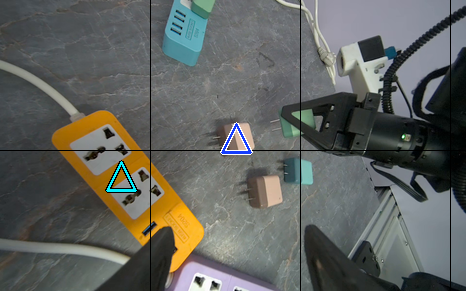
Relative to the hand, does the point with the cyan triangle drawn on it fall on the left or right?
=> Confirmed: left.
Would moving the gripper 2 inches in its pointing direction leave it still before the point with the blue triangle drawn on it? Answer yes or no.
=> Yes.
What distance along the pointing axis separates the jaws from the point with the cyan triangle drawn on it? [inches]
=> Looks like 2.5 inches.
